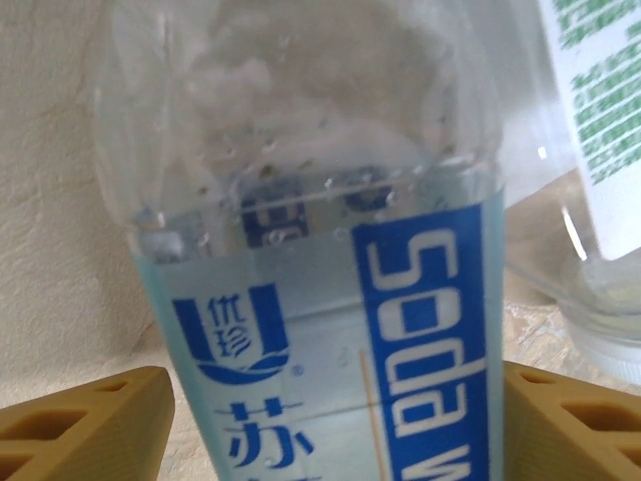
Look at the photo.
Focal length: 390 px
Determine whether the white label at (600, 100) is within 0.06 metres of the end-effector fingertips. no
